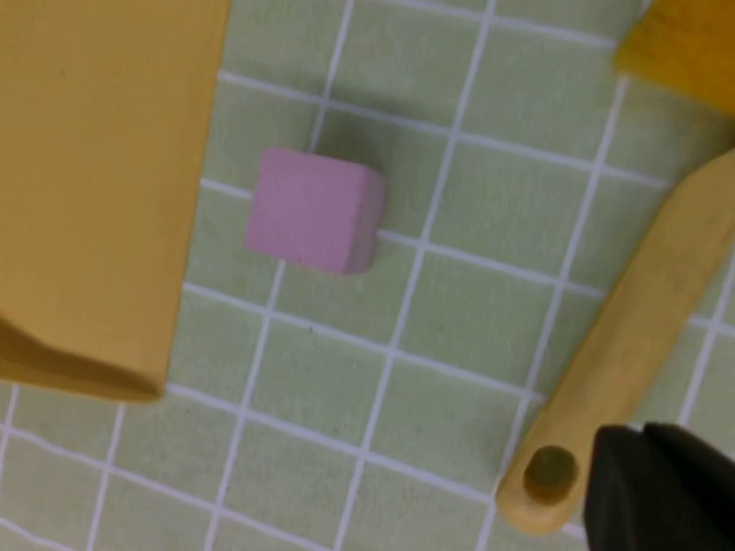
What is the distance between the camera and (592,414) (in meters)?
0.219

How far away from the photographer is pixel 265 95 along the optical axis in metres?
0.249

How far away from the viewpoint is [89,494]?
0.275 m

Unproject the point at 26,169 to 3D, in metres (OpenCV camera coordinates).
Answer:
(-0.128, -0.046, 0.266)

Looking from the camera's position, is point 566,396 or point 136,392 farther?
point 136,392

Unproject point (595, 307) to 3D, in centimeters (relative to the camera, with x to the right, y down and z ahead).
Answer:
(7.6, 0.5, 23.2)

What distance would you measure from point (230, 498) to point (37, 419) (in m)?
0.084

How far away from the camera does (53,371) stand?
270 millimetres

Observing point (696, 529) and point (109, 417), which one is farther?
point (109, 417)

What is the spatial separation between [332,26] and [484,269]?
0.100 m

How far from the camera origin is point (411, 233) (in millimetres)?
242

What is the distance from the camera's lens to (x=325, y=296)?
24.9 centimetres

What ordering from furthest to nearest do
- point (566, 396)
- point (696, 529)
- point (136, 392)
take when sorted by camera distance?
1. point (136, 392)
2. point (566, 396)
3. point (696, 529)

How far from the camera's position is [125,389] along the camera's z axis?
267mm

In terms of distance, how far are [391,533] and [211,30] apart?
192mm

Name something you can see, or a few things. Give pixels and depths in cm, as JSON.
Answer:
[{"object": "pan", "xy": [99, 171], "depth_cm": 26.2}]

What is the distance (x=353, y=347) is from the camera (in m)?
0.249
